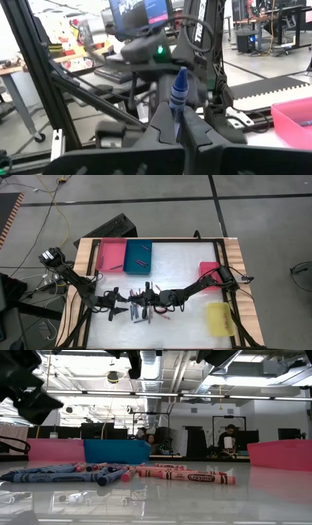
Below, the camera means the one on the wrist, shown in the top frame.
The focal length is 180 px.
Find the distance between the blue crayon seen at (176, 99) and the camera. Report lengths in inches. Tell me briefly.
The camera is separated from the blue crayon seen at (176, 99) by 3.8in.
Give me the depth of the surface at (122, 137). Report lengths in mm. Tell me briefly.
From where the picture was taken, the surface at (122, 137) is about 239mm away.
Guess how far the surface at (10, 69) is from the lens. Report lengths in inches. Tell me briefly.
Seen from the camera, the surface at (10, 69) lies at a depth of 74.7in.
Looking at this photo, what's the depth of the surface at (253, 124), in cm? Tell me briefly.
From the viewpoint of this photo, the surface at (253, 124) is 42.6cm away.
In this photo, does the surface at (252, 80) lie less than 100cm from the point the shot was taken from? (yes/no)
No.
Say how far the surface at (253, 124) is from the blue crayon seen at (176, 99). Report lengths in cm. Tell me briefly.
The distance from the surface at (253, 124) to the blue crayon seen at (176, 99) is 40.8cm.
